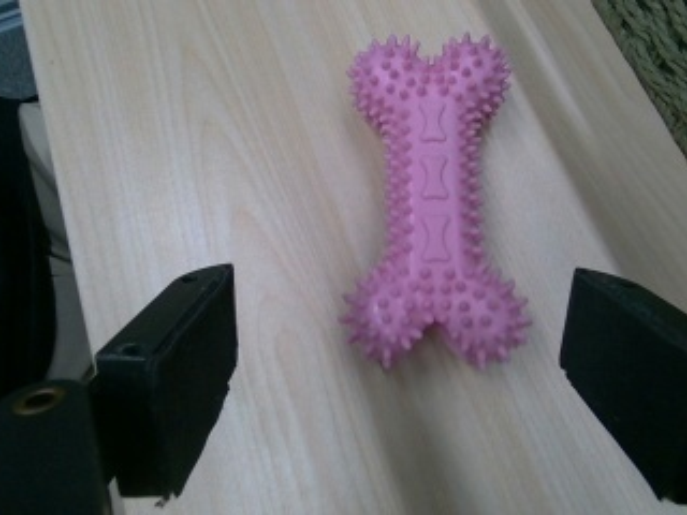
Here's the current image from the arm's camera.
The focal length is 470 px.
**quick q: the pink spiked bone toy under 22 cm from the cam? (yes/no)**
Yes

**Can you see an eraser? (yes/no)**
No

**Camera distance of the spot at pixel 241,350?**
About 17.2 cm

